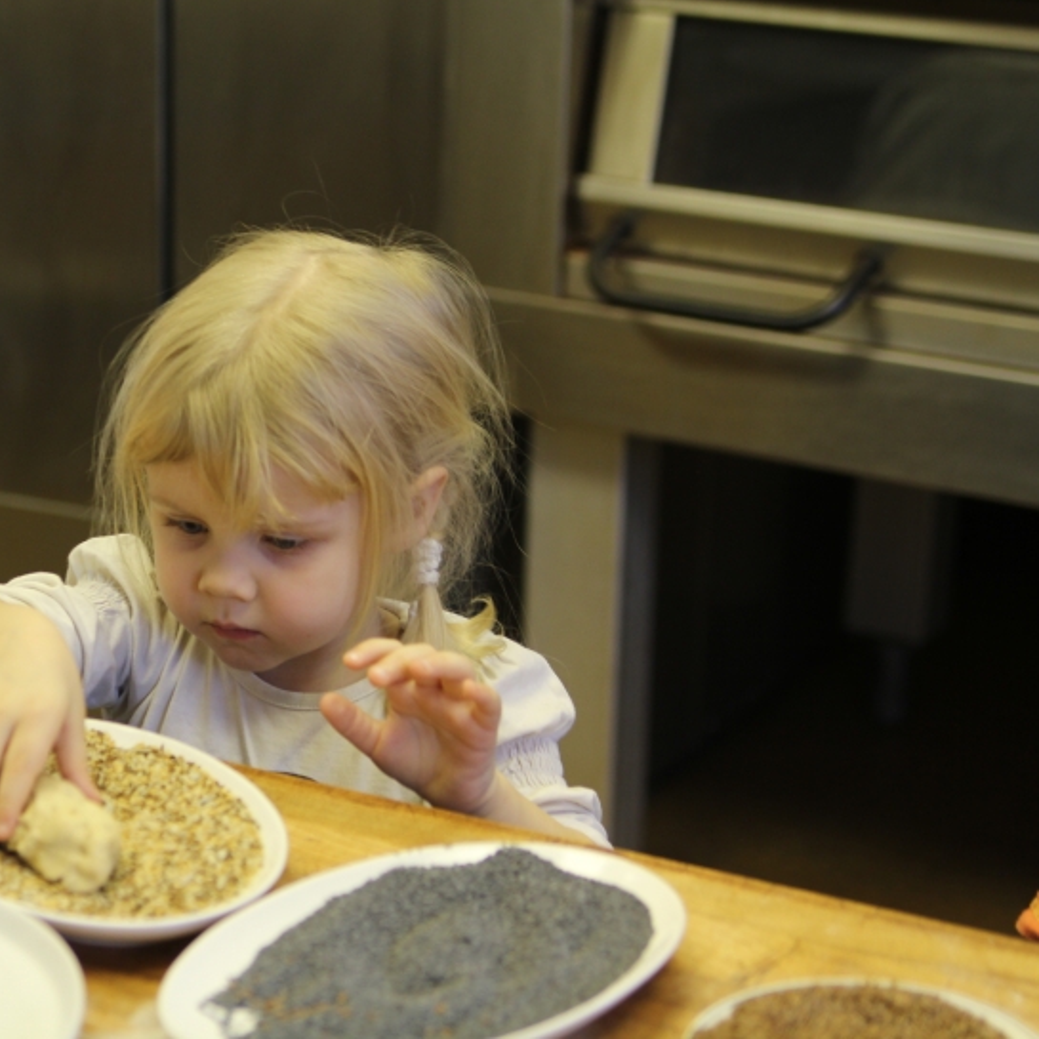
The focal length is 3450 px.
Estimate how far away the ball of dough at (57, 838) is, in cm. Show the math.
Opposite edges: (26, 806), (114, 871)
Real size: about 5.9 cm
Size in the image = sqrt((114 - 26)^2 + (871 - 806)^2) = 109 px
Distance from the camera = focal length * real size / size in the image = 3450 * 5.9 / 109 = 186.7 cm
